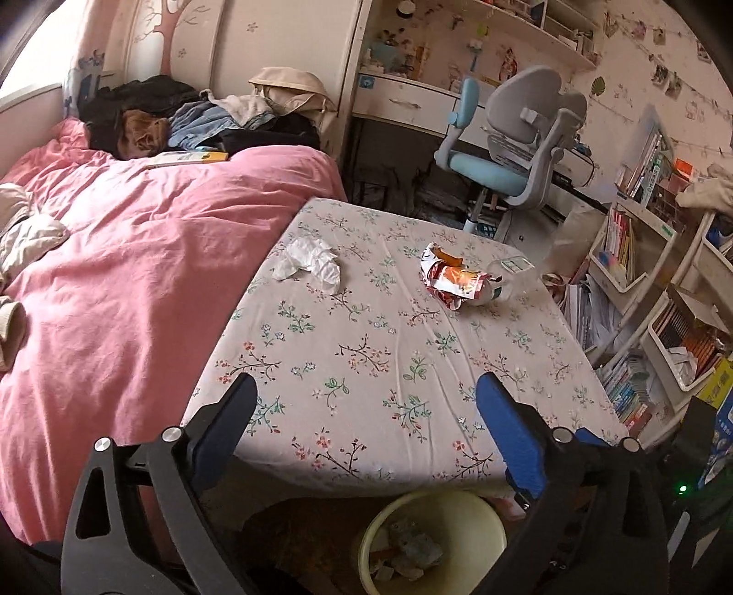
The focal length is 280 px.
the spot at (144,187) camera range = 15.2 in
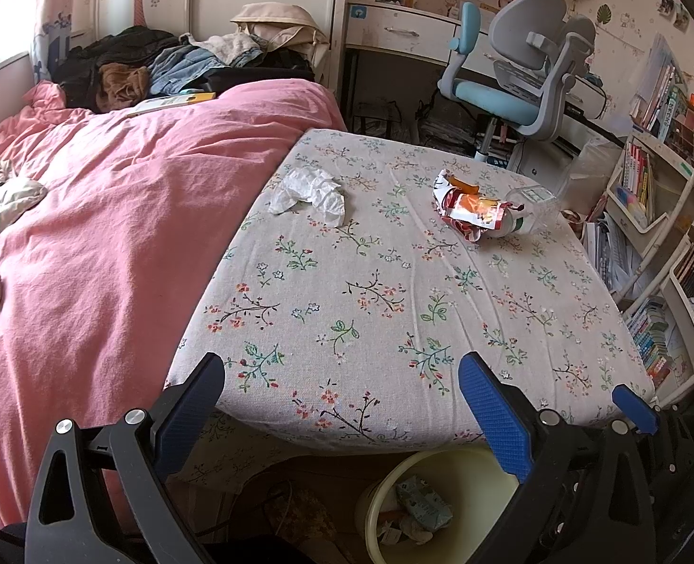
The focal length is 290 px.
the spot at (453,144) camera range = 49.9 in
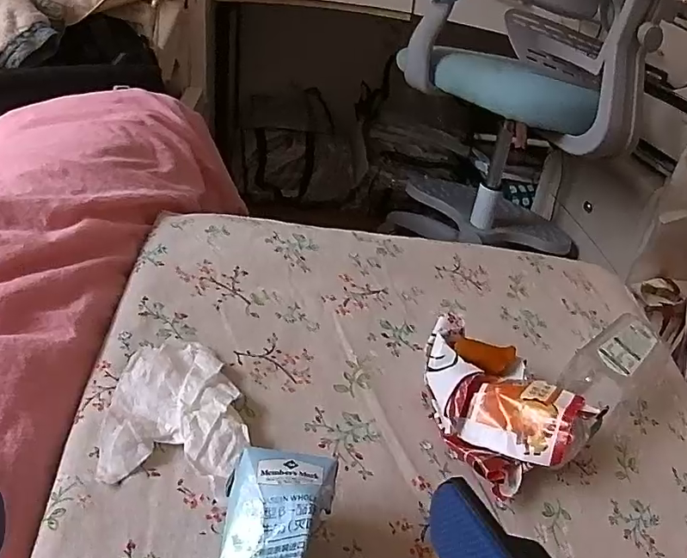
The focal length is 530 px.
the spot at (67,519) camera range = 8.4 in
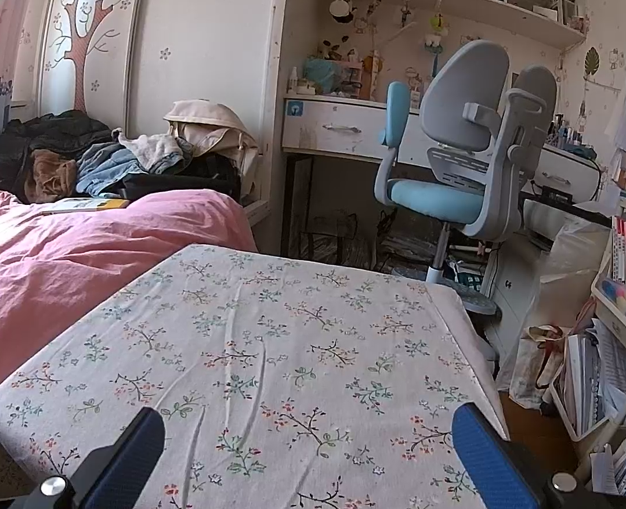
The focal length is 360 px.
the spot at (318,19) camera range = 55.1 in
